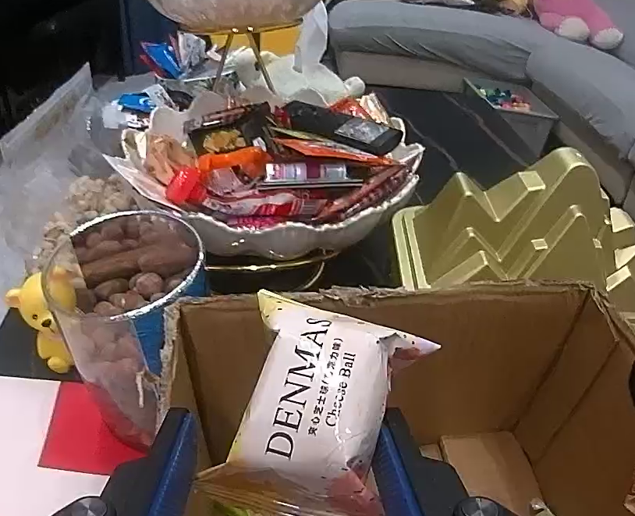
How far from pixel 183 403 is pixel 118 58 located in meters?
2.525

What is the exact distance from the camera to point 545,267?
11.04 inches

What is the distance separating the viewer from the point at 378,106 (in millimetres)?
488

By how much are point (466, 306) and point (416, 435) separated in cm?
12.0

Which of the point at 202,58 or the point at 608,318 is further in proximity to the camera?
the point at 202,58

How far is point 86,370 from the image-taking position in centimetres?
26.0

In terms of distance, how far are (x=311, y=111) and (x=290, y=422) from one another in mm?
436

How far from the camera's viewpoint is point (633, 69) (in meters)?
1.605

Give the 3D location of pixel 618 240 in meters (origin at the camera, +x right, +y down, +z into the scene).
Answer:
(0.216, -0.017, 0.296)

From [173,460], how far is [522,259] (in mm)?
258

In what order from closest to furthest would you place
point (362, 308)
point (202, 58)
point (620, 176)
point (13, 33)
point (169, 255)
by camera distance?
point (362, 308)
point (169, 255)
point (202, 58)
point (620, 176)
point (13, 33)

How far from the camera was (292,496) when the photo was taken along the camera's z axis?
0.100 meters

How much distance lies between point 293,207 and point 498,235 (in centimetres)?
17.0

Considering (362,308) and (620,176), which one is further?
(620,176)

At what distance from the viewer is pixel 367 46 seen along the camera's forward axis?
1637 mm

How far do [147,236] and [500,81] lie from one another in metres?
1.756

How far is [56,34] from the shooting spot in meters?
1.472

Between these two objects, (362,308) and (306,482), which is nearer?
(306,482)

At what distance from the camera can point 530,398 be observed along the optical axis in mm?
299

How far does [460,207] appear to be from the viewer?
291 mm

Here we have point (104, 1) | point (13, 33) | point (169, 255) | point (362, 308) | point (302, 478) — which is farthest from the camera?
point (104, 1)

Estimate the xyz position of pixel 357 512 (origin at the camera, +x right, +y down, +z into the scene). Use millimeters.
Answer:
(10, 60, 102)

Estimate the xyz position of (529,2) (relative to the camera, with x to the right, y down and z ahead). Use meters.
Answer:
(1.076, -1.295, 2.005)
